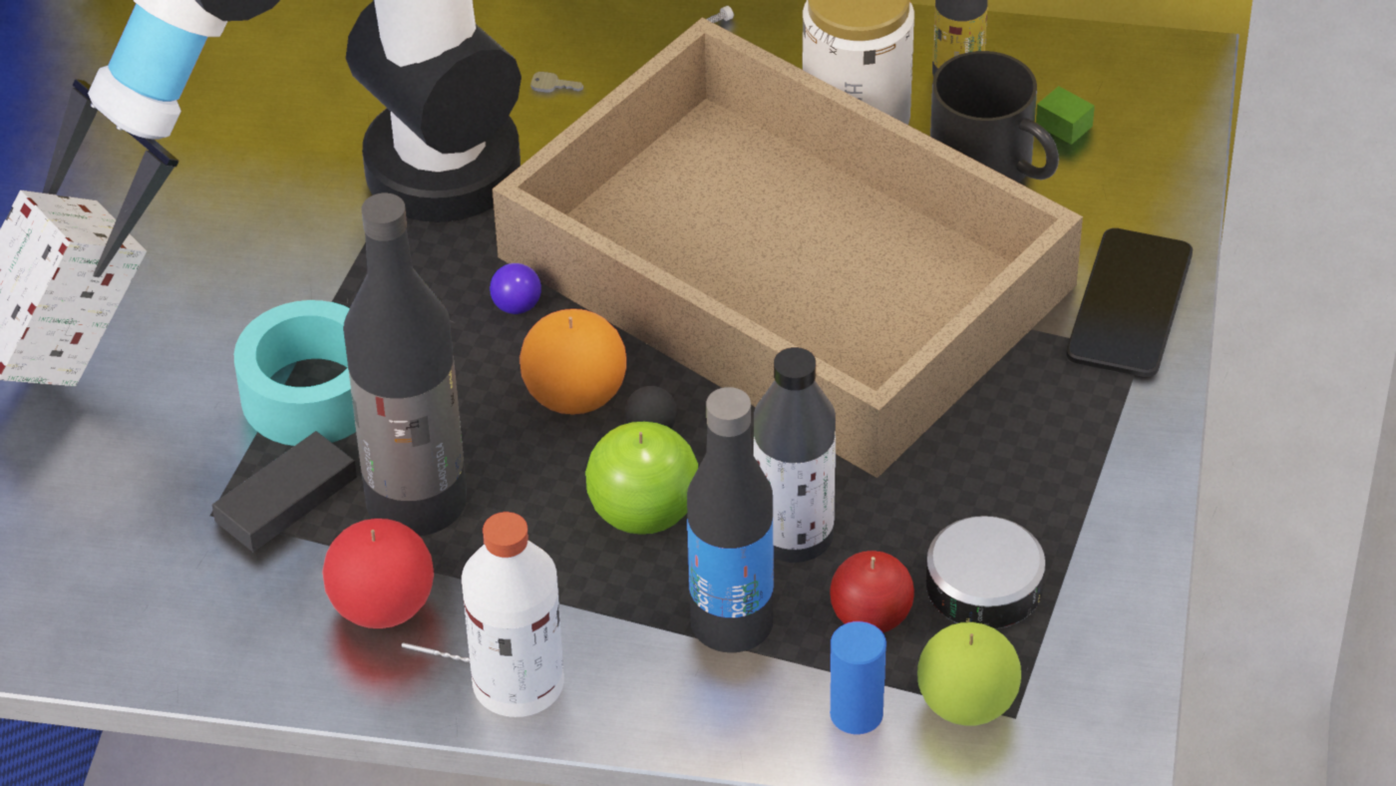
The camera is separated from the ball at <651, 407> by 263 cm.
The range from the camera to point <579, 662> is 251 cm.
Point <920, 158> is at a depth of 278 cm.
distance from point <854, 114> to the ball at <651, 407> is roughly 33 cm
